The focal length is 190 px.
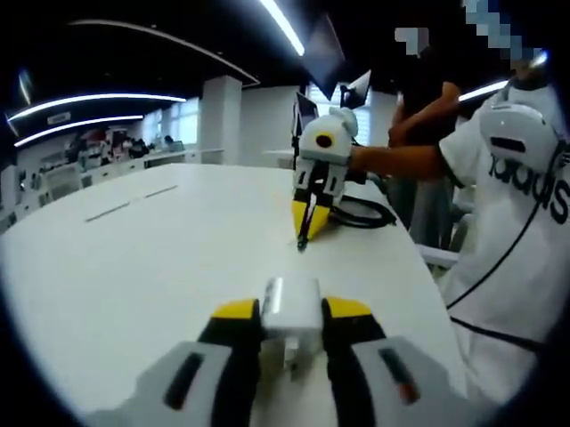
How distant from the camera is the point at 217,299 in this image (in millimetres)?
137

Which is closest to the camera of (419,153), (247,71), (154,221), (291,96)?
(154,221)

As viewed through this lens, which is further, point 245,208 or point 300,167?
point 245,208

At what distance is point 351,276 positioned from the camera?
177 millimetres

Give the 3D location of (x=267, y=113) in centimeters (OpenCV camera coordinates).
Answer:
(-57.0, -276.8, 467.6)

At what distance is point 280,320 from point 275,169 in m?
0.79

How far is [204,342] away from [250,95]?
5.85m

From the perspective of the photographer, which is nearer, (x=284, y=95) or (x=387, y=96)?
(x=387, y=96)

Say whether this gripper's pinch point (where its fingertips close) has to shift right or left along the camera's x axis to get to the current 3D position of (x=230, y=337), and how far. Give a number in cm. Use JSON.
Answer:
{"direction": "left", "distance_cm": 2.3}

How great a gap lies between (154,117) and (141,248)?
770.9 centimetres

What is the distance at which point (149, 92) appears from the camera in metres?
3.15

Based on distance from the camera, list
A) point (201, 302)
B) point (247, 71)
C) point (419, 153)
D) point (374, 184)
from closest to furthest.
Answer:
1. point (201, 302)
2. point (419, 153)
3. point (374, 184)
4. point (247, 71)

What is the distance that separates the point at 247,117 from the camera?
4850mm

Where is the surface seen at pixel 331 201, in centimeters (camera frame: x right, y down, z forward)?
(6.0, -1.6, 25.5)

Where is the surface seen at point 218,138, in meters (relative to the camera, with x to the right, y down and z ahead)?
(-1.698, -1.827, 4.112)

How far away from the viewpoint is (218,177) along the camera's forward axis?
616mm

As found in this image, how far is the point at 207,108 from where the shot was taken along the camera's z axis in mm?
3935

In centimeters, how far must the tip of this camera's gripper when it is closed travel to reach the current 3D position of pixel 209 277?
8.3

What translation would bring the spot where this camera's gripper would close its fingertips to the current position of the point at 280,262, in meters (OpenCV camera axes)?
(-0.005, 0.003, 0.071)

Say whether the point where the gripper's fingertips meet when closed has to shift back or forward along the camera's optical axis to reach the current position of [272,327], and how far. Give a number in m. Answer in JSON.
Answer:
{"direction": "back", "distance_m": 0.044}

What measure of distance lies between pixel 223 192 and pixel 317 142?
10.78 inches

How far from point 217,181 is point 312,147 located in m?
0.39

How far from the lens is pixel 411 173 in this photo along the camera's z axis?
320 mm

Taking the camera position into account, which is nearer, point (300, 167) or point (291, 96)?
point (300, 167)

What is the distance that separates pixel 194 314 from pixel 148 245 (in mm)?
139

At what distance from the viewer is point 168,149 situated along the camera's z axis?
3.63m

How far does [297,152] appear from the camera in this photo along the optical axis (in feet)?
3.38
